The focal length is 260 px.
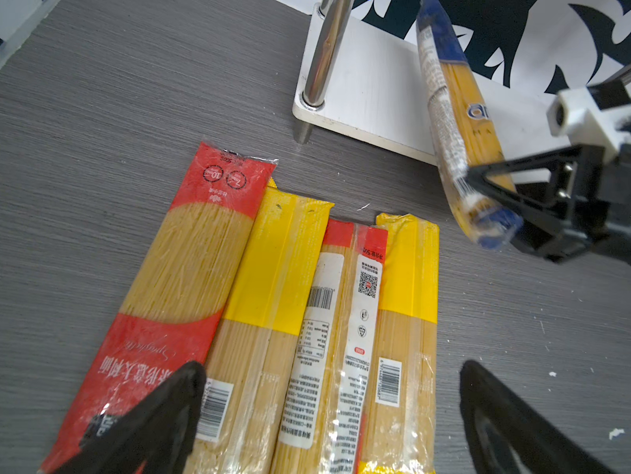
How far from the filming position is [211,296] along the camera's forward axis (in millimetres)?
249

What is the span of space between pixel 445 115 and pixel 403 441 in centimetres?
30.0

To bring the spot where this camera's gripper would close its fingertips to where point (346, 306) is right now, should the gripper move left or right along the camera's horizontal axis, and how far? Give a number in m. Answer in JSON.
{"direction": "right", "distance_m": 0.029}

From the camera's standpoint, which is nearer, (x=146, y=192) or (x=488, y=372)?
(x=488, y=372)

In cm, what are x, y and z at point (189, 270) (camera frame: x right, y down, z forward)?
(-11.6, 2.8, 25.1)

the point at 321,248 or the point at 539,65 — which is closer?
the point at 321,248

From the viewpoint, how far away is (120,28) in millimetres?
352

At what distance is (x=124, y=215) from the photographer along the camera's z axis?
27.9cm

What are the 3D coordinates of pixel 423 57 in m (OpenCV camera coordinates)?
(0.126, -0.196, 0.297)

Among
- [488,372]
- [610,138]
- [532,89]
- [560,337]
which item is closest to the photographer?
[488,372]

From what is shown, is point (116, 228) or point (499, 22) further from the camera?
point (499, 22)

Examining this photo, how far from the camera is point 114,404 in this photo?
20.7 cm

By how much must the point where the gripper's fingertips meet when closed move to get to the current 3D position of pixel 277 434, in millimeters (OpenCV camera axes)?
(-35, 106, 132)

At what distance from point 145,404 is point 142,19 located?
0.472 metres

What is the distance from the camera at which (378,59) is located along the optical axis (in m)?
0.373

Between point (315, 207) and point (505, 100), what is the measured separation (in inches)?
15.62

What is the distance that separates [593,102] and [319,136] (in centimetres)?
28.7

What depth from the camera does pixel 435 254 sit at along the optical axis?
33.6cm

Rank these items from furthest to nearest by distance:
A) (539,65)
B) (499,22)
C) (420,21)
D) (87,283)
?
(539,65) → (499,22) → (420,21) → (87,283)

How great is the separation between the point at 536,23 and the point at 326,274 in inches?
23.24

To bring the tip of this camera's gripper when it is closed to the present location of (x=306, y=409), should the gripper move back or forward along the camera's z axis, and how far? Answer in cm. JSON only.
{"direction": "forward", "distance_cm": 13.6}

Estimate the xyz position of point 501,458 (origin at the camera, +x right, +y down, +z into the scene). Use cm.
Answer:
(5.2, 5.8, 7.4)

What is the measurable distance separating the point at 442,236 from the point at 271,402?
0.300 metres

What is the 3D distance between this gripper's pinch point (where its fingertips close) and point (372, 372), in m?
0.203

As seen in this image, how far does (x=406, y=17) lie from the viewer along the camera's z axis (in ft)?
1.565

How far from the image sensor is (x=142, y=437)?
8.0cm

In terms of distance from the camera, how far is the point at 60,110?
0.297m
